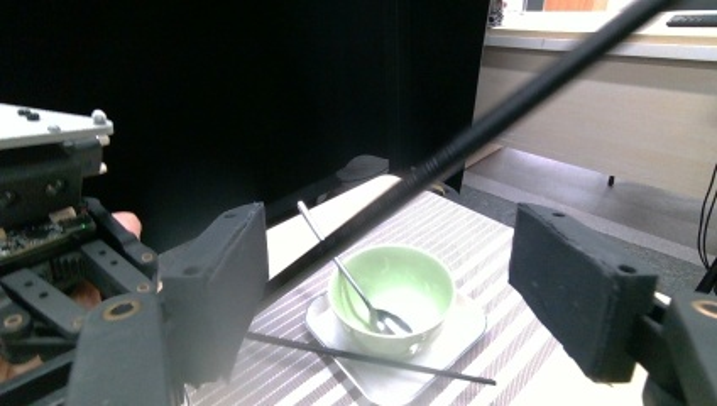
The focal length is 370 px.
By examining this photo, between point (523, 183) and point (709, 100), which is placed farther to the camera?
point (523, 183)

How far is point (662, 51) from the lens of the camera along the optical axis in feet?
3.64

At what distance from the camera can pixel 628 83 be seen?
3.991ft

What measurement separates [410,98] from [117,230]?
4.515 ft

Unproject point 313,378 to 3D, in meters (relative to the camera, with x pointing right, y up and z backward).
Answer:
(-0.042, -0.168, -0.350)

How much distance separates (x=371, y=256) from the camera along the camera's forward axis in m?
0.40

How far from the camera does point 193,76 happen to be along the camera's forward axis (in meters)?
1.16

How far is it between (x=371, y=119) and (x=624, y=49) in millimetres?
946

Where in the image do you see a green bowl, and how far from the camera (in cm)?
(393,293), 40.6 cm

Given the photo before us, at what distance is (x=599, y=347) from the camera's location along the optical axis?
69 millimetres

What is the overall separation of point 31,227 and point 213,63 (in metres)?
1.15

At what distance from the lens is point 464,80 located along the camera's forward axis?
1278 millimetres

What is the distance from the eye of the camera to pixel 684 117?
1.14 m

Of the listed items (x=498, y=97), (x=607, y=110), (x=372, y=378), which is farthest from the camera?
(x=498, y=97)

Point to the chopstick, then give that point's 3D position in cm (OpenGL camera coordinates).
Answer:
[369, 359], at (1.1, -14.9, -34.6)

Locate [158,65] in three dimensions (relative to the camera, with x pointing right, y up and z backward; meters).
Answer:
(-0.594, 0.407, -1.087)

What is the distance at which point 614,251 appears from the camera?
0.07 m

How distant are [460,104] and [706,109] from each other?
71.4cm

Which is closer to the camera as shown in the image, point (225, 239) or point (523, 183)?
point (225, 239)
